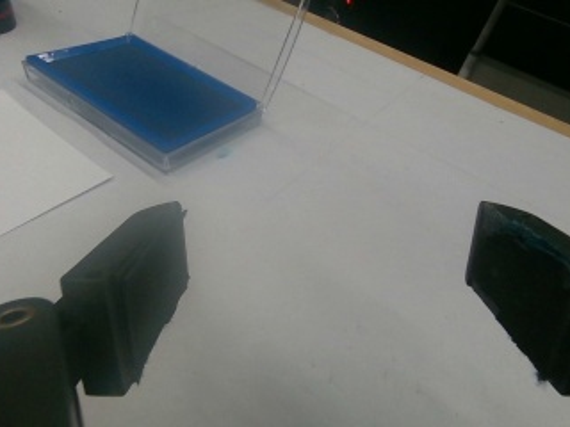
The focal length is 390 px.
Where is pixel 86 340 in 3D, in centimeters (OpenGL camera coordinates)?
(-3.3, -2.1, -6.6)

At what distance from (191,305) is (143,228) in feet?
0.305

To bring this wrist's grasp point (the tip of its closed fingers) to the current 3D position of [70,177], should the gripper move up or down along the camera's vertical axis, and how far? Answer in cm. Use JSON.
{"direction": "up", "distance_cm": 2.6}

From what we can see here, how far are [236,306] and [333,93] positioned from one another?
0.755 ft

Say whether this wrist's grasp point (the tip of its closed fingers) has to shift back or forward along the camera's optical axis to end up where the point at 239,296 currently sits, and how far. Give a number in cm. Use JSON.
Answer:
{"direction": "forward", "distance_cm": 6.2}

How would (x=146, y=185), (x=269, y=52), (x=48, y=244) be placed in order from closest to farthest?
(x=48, y=244) → (x=146, y=185) → (x=269, y=52)

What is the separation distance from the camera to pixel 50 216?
0.187 metres

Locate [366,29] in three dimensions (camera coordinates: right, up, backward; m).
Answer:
(0.374, 0.849, -1.765)

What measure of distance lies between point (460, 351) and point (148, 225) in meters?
0.153

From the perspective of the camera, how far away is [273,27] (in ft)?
1.390

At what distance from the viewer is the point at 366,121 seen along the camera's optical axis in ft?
1.017

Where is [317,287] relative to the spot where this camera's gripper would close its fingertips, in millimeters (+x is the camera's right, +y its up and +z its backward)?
(4, -29, -73)

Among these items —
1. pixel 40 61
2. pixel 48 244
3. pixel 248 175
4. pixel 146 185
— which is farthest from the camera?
pixel 40 61

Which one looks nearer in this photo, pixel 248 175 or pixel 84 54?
pixel 248 175

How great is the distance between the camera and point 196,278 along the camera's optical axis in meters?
0.177

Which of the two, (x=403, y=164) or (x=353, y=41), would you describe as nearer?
(x=403, y=164)

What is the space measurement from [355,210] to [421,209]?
0.046 m

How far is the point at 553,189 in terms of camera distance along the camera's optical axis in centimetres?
28.7

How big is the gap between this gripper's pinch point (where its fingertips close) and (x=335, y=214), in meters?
0.114

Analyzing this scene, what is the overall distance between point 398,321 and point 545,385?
0.227 feet

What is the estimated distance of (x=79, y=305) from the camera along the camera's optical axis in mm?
64

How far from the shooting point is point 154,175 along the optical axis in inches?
8.71

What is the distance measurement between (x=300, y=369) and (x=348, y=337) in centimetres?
2.7

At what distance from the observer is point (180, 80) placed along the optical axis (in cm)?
27.4

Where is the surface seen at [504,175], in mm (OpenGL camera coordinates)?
(168, 29, -290)

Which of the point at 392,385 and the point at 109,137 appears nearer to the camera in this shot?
the point at 392,385

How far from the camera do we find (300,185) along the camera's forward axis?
0.778 ft
